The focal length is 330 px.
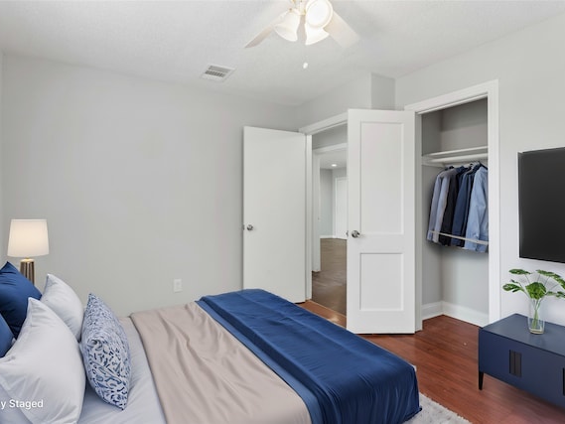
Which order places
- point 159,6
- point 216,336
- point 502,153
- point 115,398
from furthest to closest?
point 502,153
point 159,6
point 216,336
point 115,398

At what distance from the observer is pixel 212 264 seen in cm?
366

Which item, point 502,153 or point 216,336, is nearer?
point 216,336

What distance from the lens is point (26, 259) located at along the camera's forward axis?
2.31 metres

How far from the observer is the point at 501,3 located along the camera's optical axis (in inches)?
84.5

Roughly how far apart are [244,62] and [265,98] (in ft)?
3.37

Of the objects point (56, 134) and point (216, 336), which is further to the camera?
point (56, 134)

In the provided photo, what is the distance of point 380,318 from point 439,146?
208 cm

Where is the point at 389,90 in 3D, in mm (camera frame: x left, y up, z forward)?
(-1083, 1229, 3356)

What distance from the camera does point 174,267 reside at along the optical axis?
11.3 ft

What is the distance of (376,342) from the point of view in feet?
9.85

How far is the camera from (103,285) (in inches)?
121

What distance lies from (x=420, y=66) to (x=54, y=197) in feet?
11.7

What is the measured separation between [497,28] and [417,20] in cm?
65

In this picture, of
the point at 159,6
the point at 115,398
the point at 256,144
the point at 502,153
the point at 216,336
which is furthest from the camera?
the point at 256,144

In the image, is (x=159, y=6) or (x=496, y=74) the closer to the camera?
(x=159, y=6)

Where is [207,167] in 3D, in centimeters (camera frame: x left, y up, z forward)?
(85, 50, 362)

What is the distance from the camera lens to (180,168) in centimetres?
346

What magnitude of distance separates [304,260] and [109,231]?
2.26 m

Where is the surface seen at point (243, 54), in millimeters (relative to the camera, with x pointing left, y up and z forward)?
(334, 1345, 2768)

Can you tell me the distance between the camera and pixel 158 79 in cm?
330

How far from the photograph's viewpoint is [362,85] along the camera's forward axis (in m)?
3.29

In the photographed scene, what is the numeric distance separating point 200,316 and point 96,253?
162 centimetres
